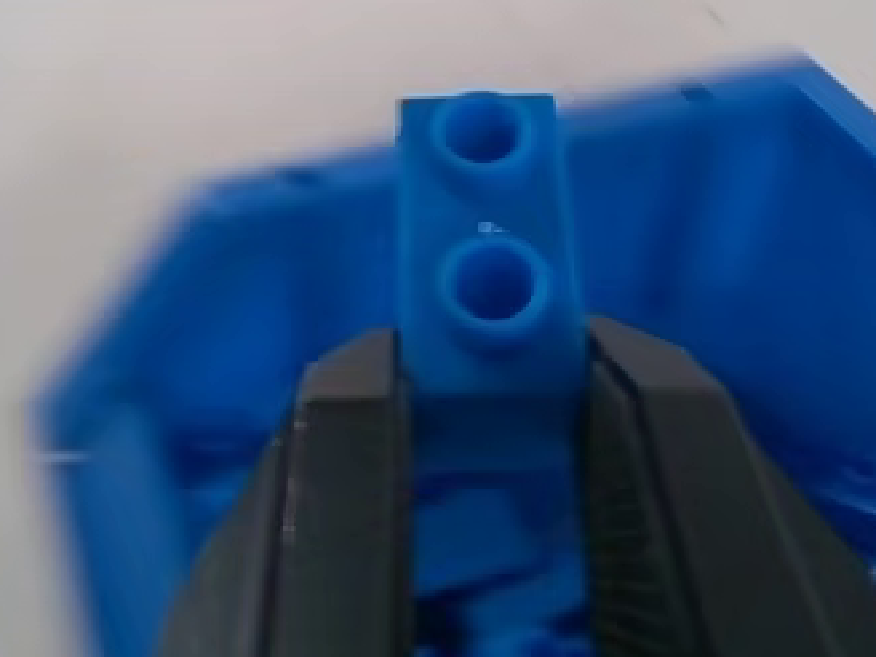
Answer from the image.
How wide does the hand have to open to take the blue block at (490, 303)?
To fit around the blue block at (490, 303), the fingers should spread 0.016 metres.

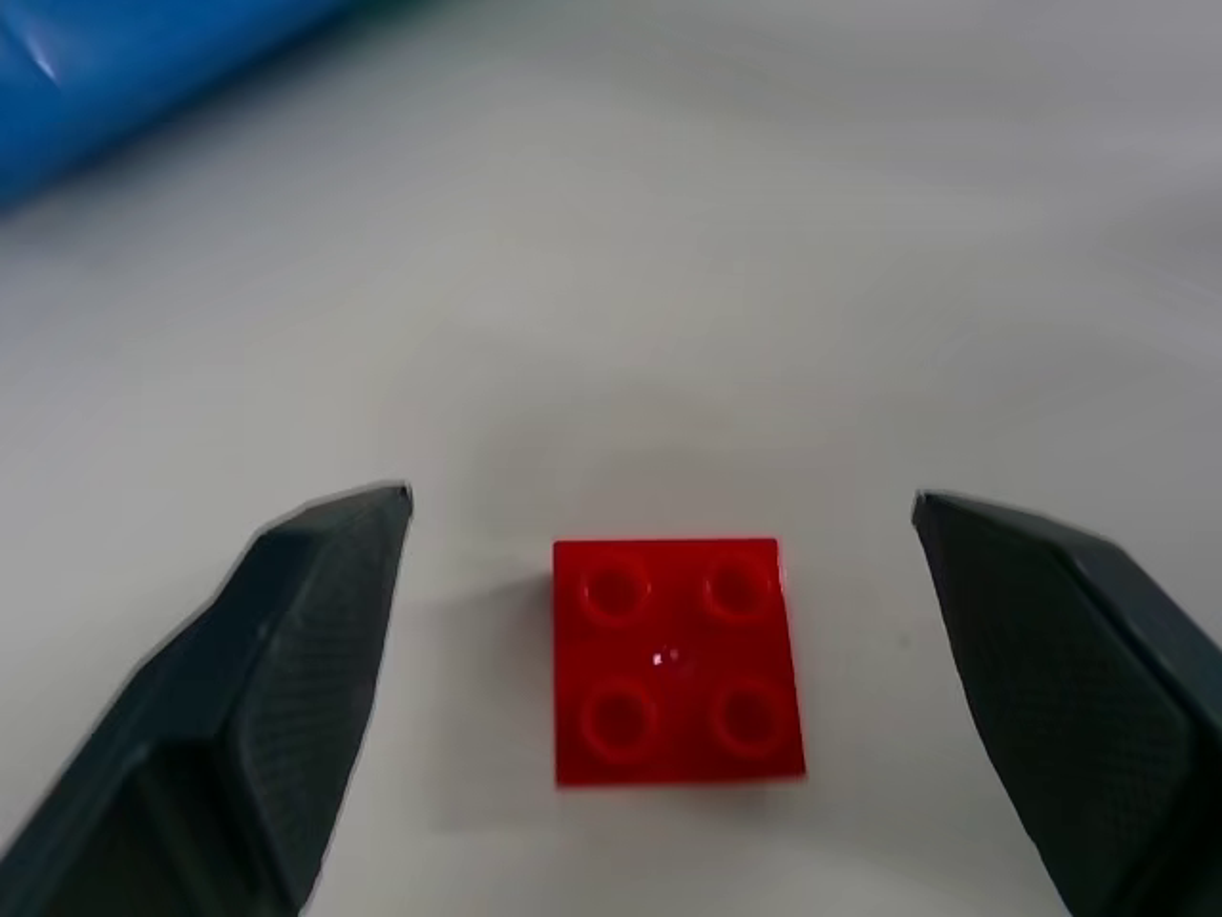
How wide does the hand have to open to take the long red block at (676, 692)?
To fit around the long red block at (676, 692), the fingers should spread 0.032 metres.

